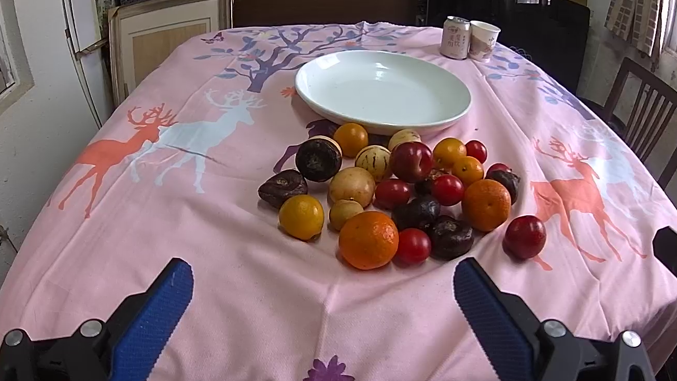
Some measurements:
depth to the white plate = 47.5 cm
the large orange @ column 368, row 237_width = 4.5 cm
